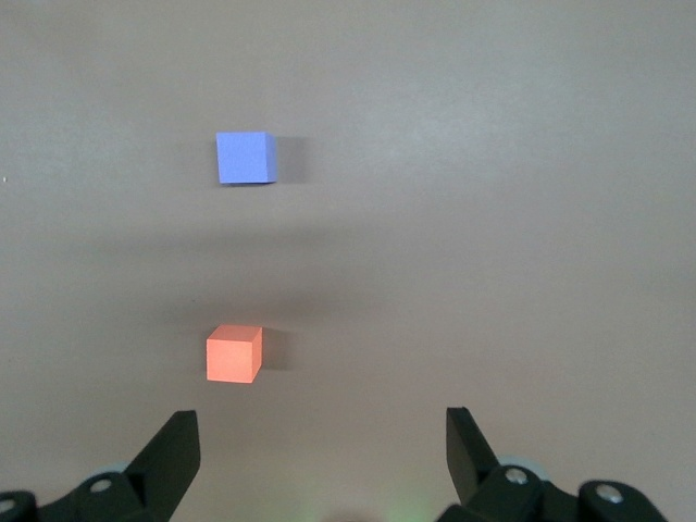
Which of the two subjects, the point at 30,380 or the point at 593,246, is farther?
the point at 30,380

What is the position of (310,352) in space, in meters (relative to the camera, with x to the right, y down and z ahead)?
(-0.060, 0.135, 0.629)

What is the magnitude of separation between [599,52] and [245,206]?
0.500 meters

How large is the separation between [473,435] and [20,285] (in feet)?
2.372

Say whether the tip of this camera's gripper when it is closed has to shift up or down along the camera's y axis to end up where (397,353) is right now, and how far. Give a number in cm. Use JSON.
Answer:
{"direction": "down", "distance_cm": 7.6}

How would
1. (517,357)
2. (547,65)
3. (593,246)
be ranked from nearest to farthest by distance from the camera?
(547,65) < (593,246) < (517,357)

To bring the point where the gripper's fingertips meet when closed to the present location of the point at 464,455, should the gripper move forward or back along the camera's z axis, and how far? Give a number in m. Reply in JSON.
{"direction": "back", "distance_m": 0.038}

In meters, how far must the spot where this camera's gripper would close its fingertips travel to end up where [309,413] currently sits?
0.520

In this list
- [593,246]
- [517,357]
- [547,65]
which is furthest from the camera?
[517,357]

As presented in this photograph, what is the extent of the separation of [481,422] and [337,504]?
27.1 cm

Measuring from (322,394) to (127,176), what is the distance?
42.1 cm

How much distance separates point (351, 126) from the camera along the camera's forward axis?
0.555 metres

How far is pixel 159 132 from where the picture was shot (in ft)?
1.850

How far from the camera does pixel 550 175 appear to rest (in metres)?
0.561

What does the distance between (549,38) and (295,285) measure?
0.463 metres

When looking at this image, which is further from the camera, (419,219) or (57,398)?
(57,398)

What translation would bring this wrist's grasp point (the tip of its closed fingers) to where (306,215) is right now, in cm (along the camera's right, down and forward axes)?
(-5.1, -12.5, 41.9)

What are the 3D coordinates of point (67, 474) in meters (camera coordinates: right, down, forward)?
(-0.468, 0.351, 0.690)

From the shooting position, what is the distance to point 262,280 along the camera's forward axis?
606 millimetres

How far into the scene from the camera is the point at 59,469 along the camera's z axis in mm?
688

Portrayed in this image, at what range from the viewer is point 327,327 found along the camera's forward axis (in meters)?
0.619

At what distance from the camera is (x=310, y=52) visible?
21.11 inches

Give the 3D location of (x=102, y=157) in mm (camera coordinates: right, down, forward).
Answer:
(-341, -145, 574)

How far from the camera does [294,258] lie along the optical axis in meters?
0.597

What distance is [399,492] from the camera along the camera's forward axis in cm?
67.7

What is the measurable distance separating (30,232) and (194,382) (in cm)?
32.0

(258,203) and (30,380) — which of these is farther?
(30,380)
